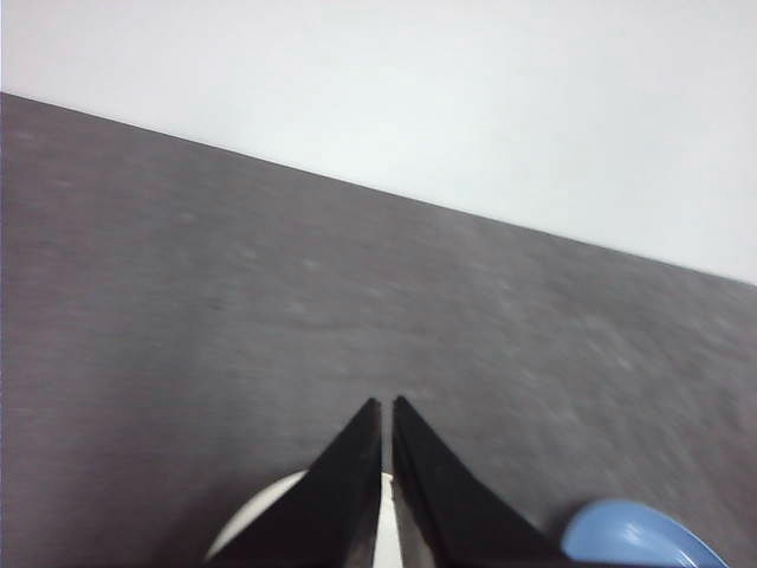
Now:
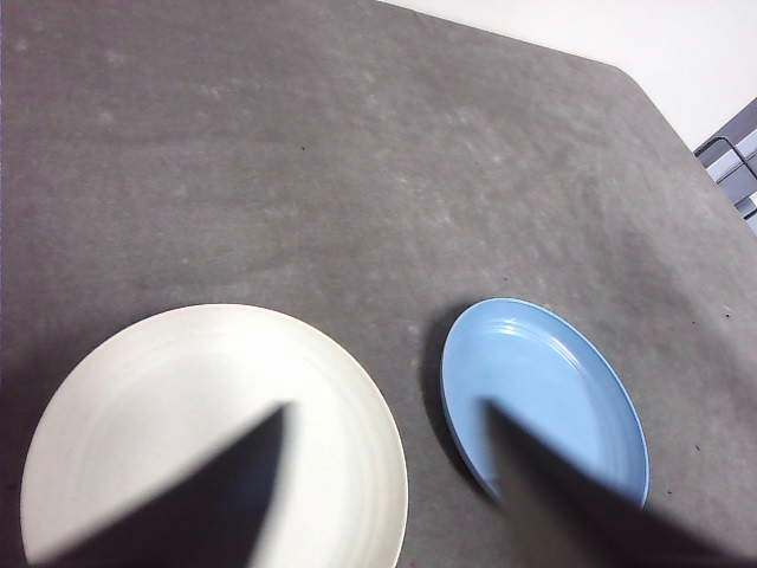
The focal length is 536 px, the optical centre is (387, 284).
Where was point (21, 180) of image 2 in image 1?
[234, 350]
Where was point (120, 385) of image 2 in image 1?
hidden
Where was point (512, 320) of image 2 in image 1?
[639, 530]
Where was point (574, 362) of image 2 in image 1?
out of view
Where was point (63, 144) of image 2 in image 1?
[266, 326]
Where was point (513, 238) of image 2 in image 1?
[643, 445]
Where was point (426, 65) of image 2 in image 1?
[557, 277]
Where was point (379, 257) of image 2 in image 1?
[503, 445]
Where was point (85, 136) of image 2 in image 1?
[281, 321]
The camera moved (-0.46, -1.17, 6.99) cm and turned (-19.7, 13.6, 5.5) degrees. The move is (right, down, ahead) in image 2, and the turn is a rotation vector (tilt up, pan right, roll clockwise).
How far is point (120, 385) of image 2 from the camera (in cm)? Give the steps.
Same point in image 1: hidden, so can't triangulate
Depth ≈ 30.1 cm
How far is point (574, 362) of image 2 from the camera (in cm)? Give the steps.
Same point in image 1: out of view, so can't triangulate
Depth ≈ 49.8 cm
